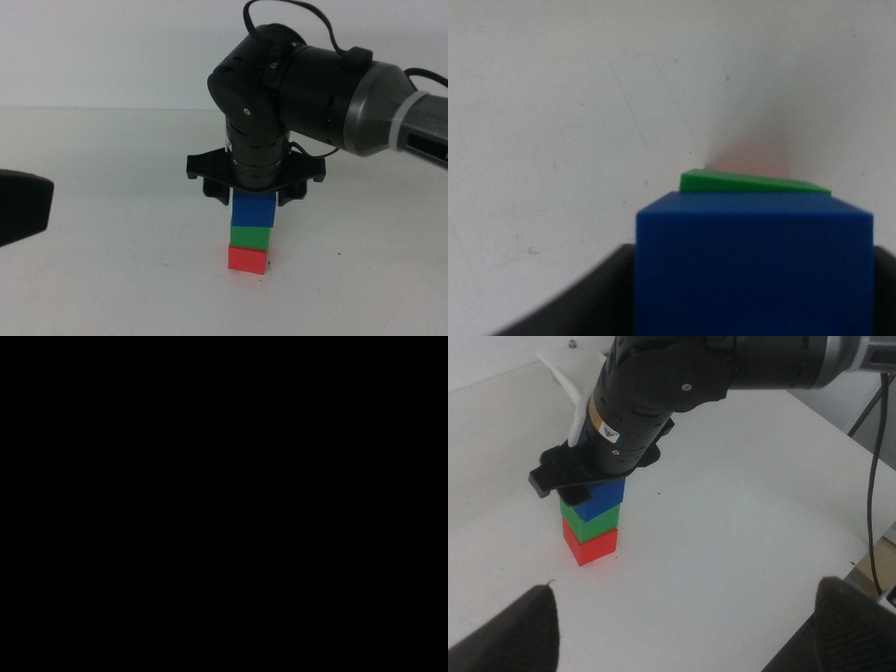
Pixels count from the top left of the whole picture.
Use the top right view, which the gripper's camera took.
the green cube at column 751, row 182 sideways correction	right by 0.9 cm
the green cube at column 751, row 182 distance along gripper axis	9.8 cm
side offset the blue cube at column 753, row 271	right by 0.2 cm
